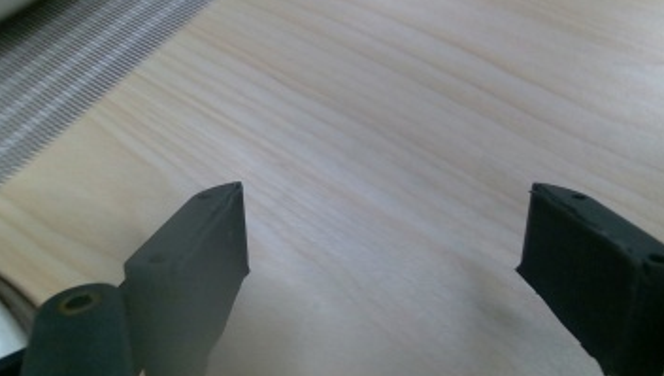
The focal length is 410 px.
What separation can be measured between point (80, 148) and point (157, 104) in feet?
0.104

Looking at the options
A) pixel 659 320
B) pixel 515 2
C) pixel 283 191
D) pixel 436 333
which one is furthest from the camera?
pixel 515 2

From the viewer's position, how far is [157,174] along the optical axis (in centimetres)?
14.6

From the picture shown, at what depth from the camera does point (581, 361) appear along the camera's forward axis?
0.108 metres

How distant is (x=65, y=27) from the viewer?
186 millimetres

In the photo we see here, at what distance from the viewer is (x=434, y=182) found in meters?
0.137

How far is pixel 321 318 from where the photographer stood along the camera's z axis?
11.9 centimetres

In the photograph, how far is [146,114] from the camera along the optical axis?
0.522ft

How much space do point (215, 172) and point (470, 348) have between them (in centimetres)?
9.9

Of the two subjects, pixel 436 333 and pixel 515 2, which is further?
pixel 515 2

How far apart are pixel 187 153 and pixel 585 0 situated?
0.178m

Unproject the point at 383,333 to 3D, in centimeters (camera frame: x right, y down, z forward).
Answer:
(1.5, 4.1, 11.6)

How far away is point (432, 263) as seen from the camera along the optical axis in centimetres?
12.4

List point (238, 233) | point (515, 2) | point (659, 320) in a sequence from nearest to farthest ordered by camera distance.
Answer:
point (659, 320), point (238, 233), point (515, 2)

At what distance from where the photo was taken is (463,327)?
115 millimetres

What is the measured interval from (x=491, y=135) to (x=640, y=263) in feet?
0.290

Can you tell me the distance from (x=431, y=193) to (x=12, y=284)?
137 millimetres

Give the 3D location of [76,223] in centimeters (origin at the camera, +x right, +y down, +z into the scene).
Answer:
(-8.5, 1.2, 14.0)

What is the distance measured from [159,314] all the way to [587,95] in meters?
0.159

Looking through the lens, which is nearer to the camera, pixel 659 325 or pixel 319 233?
pixel 659 325

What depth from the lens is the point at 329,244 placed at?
5.11 inches

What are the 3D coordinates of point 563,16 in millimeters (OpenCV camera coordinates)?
(98, -73, 168)
